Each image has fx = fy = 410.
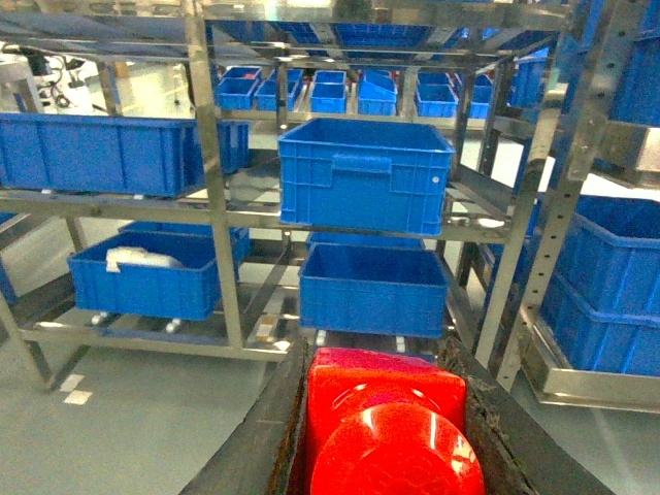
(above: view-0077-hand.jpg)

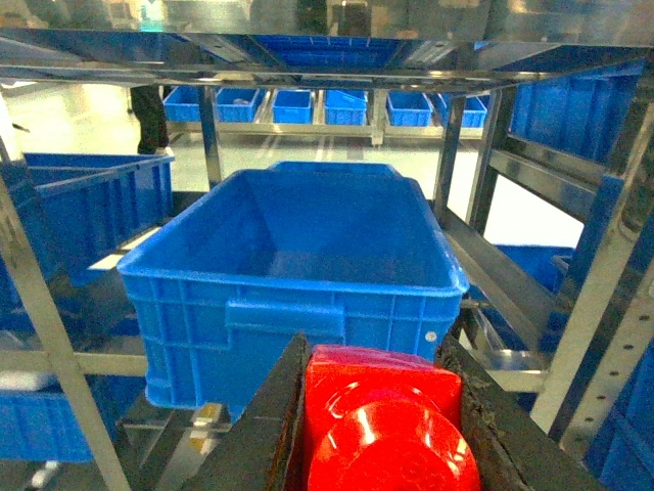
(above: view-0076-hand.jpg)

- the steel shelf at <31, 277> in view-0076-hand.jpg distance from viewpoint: 47 cm
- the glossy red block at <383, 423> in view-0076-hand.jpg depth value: 7 cm
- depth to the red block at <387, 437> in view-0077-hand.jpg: 6 cm
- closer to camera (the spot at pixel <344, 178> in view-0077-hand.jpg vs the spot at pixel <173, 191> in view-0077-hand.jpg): the spot at pixel <344, 178> in view-0077-hand.jpg
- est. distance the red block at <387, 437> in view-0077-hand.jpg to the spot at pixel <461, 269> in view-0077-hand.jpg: 172 cm
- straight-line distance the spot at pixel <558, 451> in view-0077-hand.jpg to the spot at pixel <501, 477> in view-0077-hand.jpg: 1 cm
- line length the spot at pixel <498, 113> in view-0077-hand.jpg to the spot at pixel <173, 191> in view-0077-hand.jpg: 107 cm
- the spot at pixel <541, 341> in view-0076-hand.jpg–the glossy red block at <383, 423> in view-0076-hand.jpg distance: 57 cm
